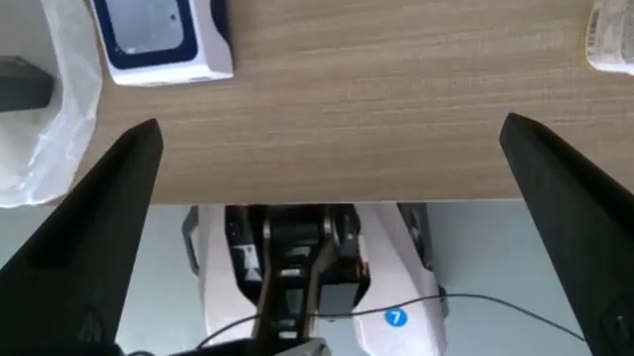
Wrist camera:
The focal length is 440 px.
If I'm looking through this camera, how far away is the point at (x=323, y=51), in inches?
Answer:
14.1in.
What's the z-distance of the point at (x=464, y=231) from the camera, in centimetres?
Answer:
117.4cm.
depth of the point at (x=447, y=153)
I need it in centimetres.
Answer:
35.8cm.
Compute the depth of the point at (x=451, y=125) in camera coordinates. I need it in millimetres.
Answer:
352mm.
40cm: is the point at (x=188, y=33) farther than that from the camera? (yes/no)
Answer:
No.
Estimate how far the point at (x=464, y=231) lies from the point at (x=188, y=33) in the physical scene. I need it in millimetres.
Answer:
1009mm.
